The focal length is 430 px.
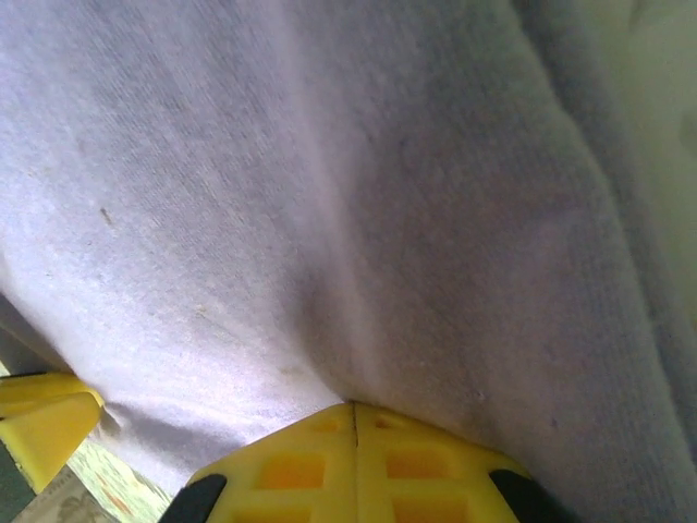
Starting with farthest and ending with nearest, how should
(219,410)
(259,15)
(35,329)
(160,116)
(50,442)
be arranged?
(35,329)
(50,442)
(219,410)
(160,116)
(259,15)

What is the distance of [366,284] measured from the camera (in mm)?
73

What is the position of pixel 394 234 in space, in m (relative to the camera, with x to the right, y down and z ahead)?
(0.007, -0.004, 0.065)

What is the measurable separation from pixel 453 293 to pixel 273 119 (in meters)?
0.04

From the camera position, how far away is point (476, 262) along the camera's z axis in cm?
6.1

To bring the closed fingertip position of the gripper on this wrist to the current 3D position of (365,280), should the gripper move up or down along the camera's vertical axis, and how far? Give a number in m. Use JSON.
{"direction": "up", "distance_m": 0.032}

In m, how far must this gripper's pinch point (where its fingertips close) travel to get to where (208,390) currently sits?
0.06

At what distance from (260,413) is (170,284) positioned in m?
0.04

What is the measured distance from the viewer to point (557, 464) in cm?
6.6

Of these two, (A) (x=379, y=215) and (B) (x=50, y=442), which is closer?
(A) (x=379, y=215)

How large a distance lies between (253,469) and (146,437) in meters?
0.17

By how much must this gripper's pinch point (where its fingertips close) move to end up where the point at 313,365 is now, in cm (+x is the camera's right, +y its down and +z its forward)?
(-1.0, -1.2, 0.3)

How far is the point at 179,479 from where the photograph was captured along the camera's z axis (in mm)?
218

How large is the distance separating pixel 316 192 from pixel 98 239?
0.08 meters

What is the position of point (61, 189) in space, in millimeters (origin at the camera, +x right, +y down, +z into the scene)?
(-83, -21, 120)

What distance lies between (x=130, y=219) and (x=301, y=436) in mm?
70

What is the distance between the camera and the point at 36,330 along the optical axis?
0.684ft

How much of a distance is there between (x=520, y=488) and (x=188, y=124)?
8.1cm

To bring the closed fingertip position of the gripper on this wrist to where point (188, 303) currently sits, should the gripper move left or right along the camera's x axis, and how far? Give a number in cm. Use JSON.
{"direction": "left", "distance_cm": 4.3}

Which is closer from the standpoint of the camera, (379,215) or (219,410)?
(379,215)

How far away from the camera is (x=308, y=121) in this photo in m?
0.06

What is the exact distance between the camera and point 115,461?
32.5 cm

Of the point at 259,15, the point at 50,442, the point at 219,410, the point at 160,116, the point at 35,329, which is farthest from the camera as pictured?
the point at 35,329

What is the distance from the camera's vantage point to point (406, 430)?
0.249 ft

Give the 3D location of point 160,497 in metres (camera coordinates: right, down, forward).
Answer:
(-0.135, 0.167, 0.298)

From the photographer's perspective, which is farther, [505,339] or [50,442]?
[50,442]

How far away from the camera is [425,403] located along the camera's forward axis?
77mm
